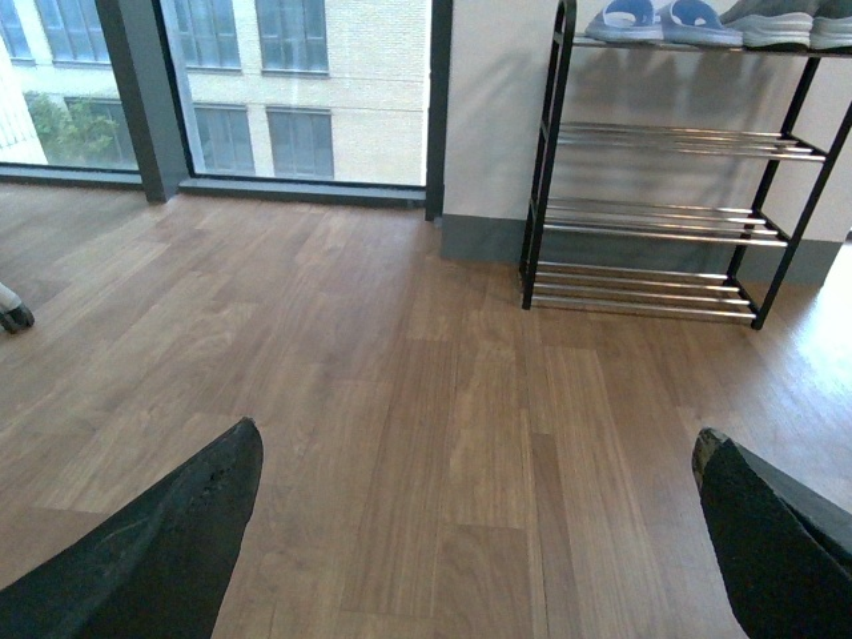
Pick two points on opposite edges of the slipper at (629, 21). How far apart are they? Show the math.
Real size ≈ 11.0 cm
Edges: (591, 21), (658, 21)
Size in pixels = 658 - 591 = 67 px
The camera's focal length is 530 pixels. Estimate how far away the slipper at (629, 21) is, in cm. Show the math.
Distance from the camera = focal length * real size / size in pixels = 530 * 11.0 / 67 = 87.0 cm
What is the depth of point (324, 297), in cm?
114.8
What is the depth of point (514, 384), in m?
0.912
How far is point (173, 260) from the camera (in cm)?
126.9
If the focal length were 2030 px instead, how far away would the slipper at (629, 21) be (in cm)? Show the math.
Distance from the camera = focal length * real size / size in pixels = 2030 * 11.0 / 67 = 333.3 cm
